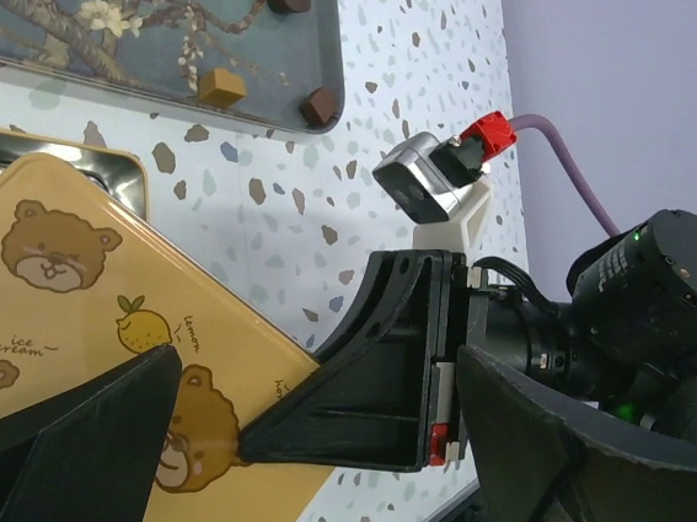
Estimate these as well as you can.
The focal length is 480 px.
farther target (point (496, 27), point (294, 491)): Point (496, 27).
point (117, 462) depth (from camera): 4 inches.
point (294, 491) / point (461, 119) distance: 20 inches.
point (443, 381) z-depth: 8 inches.
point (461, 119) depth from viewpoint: 23 inches.
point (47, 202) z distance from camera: 7 inches.
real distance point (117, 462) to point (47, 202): 5 inches.
